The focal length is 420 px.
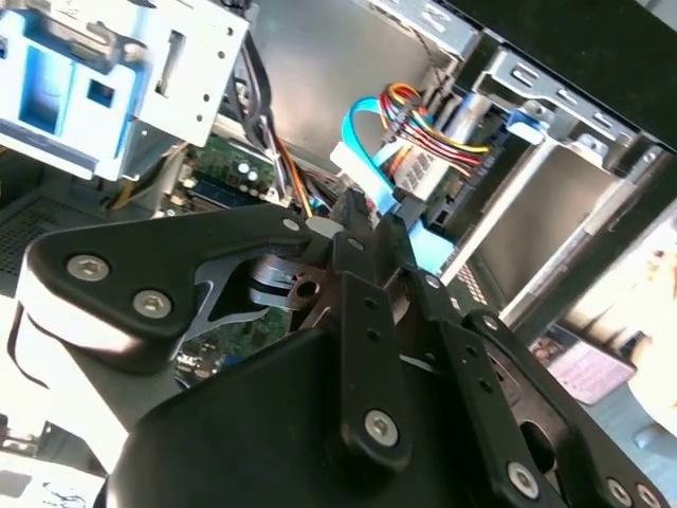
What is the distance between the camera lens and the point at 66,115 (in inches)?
7.19

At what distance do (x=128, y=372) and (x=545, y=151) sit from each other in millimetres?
214

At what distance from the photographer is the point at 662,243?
41.8 cm

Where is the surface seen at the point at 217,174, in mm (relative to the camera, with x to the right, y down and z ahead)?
(-103, -66, 359)

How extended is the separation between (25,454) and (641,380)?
0.632 meters

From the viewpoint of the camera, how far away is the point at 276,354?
0.252 ft

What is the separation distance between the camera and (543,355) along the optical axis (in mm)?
483

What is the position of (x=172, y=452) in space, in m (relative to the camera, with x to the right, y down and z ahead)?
(-0.021, 0.026, 0.054)

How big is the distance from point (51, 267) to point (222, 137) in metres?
0.308

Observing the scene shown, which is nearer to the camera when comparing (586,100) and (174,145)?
(586,100)

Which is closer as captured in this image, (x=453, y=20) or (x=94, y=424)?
(x=94, y=424)

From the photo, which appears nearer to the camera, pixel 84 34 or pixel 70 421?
pixel 70 421

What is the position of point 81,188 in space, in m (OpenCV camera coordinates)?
(-0.226, -0.055, 0.366)

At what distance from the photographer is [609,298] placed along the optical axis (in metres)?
0.454

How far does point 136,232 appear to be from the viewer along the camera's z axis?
0.083 meters

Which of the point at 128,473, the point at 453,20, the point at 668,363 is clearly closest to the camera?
the point at 128,473

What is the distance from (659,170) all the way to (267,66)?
27.4cm

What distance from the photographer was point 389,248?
0.137m

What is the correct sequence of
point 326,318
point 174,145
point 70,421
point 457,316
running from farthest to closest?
point 174,145, point 457,316, point 326,318, point 70,421

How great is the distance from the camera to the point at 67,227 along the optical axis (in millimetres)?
319

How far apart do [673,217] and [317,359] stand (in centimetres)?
47.3

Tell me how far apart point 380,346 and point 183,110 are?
0.519 feet

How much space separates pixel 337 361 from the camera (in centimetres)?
7.5
